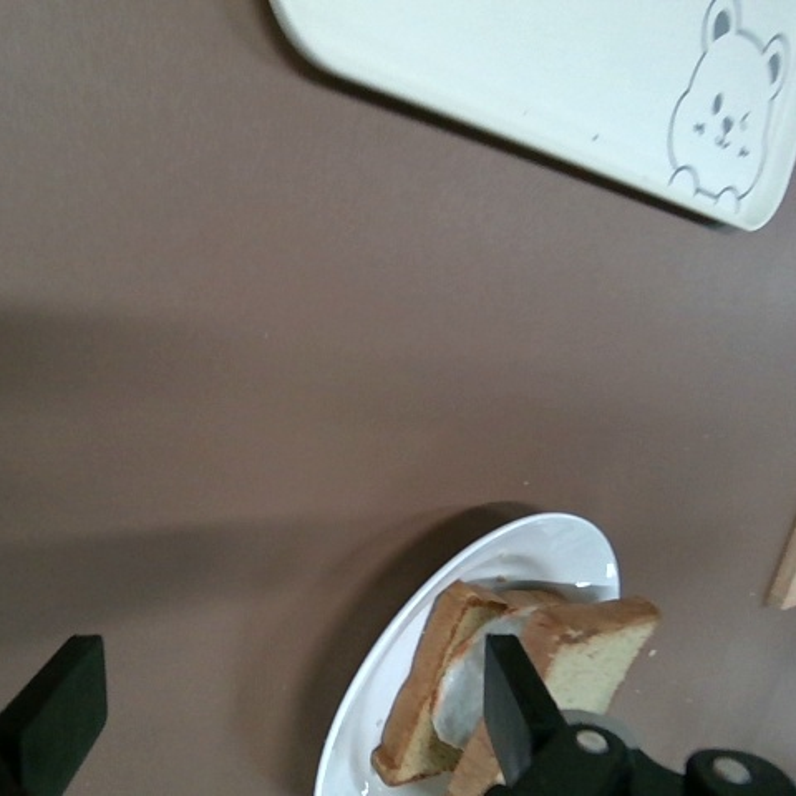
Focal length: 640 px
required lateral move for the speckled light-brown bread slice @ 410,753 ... right
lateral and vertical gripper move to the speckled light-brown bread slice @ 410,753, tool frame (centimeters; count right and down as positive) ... 5, 12
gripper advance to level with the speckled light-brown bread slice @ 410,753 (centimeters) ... 13
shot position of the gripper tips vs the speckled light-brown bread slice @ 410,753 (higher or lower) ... higher
